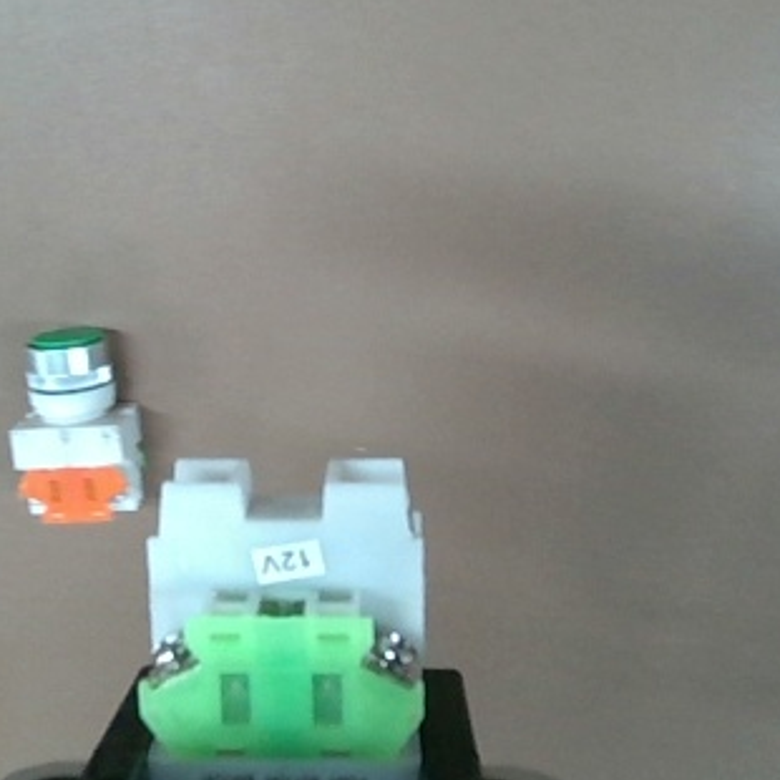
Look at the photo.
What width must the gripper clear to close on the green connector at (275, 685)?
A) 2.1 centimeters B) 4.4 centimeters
A
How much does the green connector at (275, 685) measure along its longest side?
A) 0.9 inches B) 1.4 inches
B
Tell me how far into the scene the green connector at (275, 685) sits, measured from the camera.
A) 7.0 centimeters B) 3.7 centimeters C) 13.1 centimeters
C
